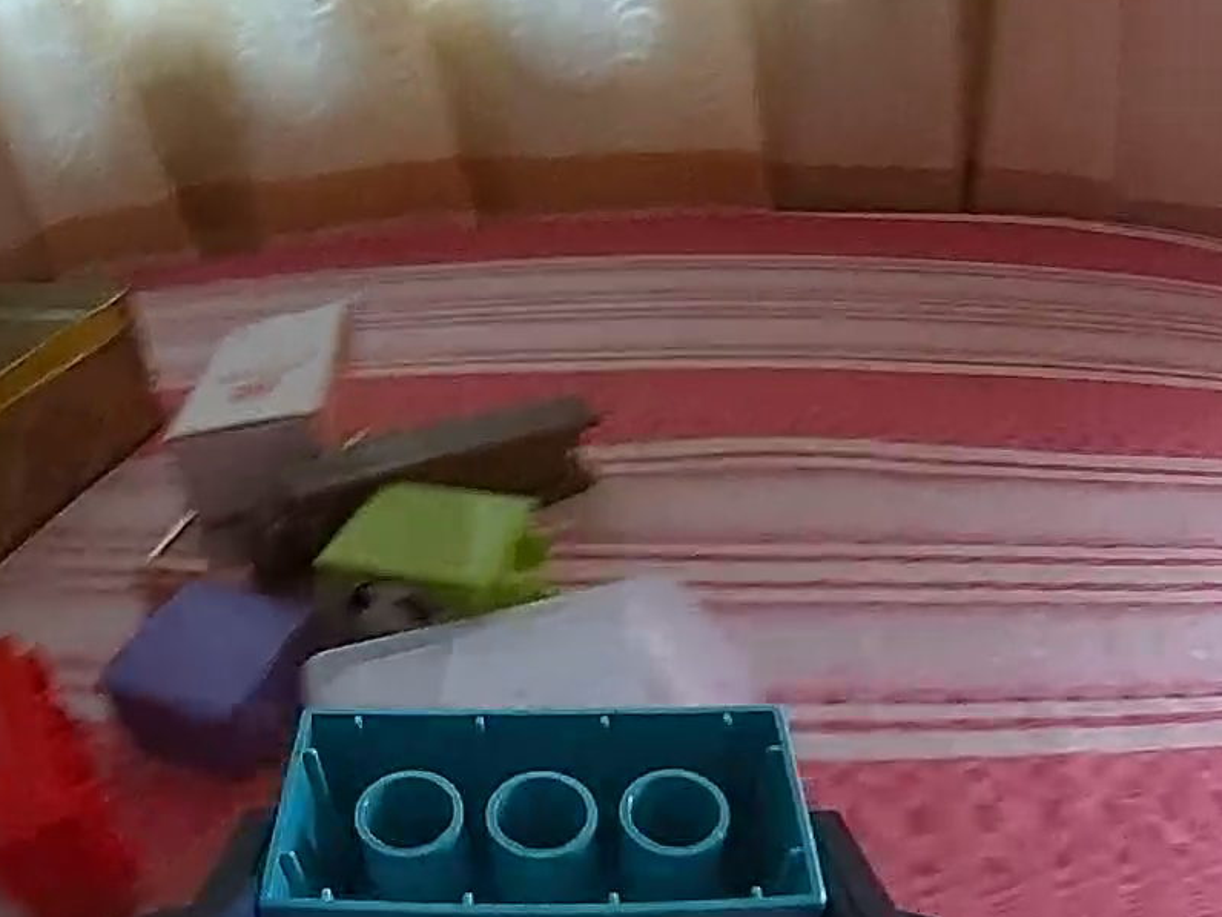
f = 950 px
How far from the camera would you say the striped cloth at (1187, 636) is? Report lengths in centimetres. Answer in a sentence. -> Measured from the camera, the striped cloth at (1187, 636) is 19.1 cm away.
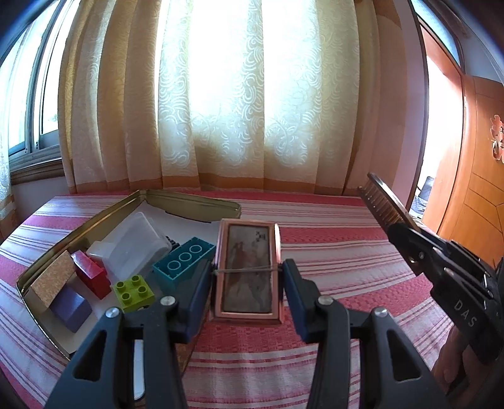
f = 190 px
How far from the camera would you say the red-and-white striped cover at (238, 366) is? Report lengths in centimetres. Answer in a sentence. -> Measured from the camera, the red-and-white striped cover at (238, 366) is 12.5 cm away.
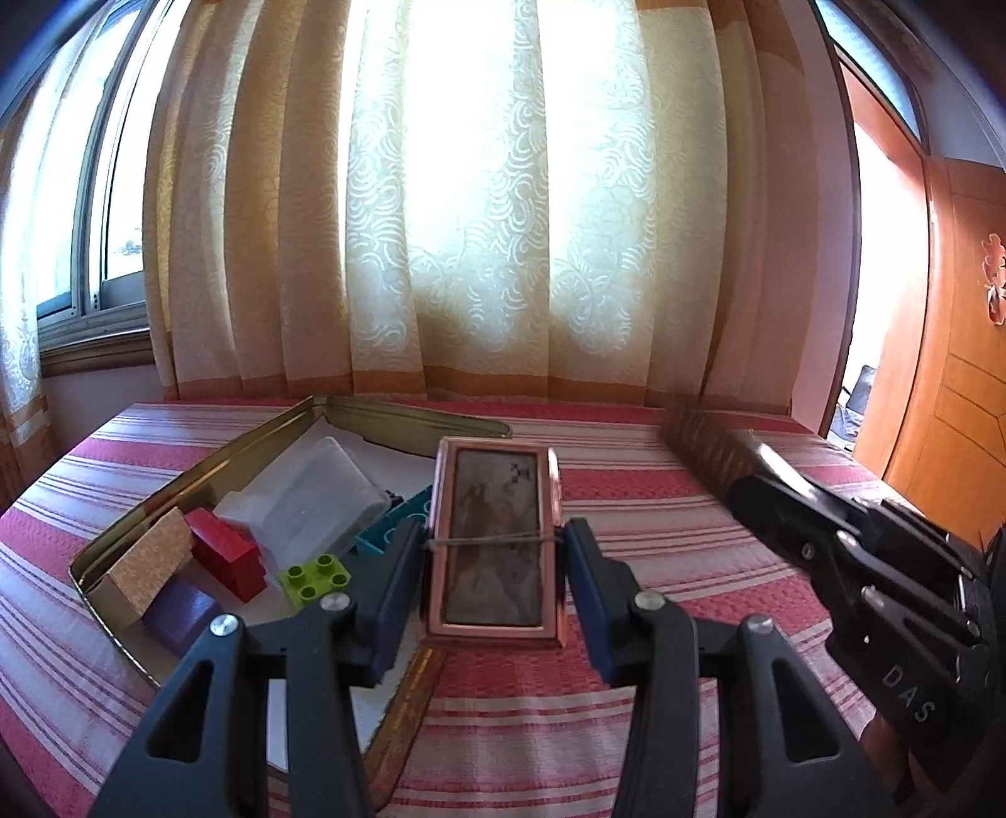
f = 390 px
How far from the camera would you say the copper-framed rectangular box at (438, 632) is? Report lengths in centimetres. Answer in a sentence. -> Measured from the camera, the copper-framed rectangular box at (438, 632) is 9.4 cm away.
